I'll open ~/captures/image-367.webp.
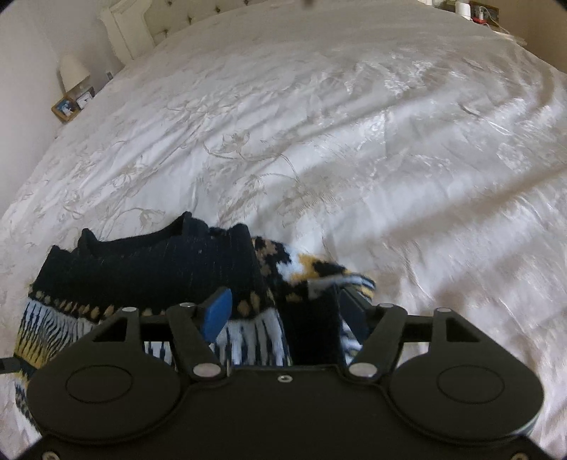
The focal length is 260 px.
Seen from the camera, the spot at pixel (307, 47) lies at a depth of 52 centimeters.
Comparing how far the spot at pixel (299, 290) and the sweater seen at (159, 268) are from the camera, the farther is the sweater seen at (159, 268).
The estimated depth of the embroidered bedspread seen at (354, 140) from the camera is 27 centimeters.
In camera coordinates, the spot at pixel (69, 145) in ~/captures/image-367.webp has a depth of 59 centimeters.
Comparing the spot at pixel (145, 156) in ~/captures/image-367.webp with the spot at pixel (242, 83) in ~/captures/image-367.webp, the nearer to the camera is the spot at pixel (145, 156) in ~/captures/image-367.webp.
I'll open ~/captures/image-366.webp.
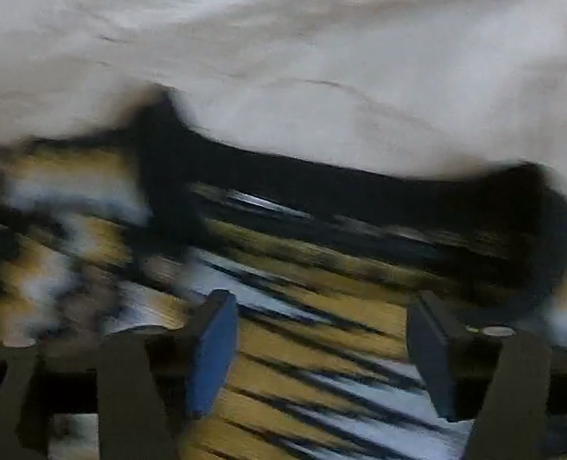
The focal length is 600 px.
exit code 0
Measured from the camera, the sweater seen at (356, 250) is 22 centimeters away.
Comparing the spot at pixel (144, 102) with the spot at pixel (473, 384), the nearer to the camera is the spot at pixel (473, 384).
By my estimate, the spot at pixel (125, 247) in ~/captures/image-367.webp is 25 centimeters from the camera.
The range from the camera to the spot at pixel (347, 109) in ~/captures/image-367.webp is 31 centimeters.
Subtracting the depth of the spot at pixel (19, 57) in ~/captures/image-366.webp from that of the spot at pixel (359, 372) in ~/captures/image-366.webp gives -15 centimeters.
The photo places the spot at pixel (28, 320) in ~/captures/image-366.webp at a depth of 23 centimeters.
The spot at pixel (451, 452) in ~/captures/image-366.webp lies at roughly 17 centimeters from the camera.
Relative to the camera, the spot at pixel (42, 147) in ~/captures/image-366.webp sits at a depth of 28 centimeters.
